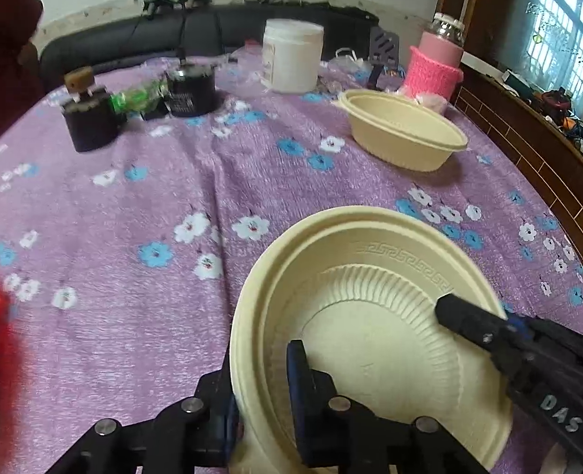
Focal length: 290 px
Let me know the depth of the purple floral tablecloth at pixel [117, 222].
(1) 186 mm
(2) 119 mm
(1) 186 mm
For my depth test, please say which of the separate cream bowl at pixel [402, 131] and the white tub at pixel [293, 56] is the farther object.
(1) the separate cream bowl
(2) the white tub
(2) the white tub
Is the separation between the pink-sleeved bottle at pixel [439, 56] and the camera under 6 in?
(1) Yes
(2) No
(2) No
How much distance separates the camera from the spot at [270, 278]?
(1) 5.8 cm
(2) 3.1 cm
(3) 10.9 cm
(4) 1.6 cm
(3) 10.9 cm
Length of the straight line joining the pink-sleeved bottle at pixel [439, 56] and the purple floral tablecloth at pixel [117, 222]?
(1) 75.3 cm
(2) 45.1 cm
(2) 45.1 cm
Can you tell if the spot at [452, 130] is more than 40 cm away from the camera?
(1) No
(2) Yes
(1) No
